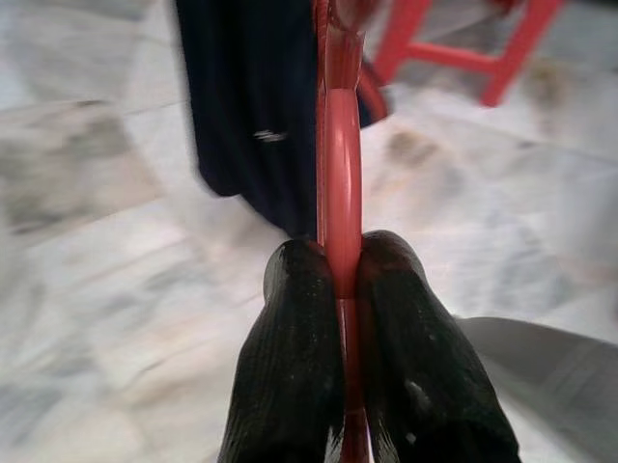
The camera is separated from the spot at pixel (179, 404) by 78.5 centimetres.
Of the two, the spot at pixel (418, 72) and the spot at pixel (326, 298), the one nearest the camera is the spot at pixel (326, 298).
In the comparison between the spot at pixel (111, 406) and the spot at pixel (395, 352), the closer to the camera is the spot at pixel (395, 352).
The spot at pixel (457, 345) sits 6.0 centimetres from the camera.
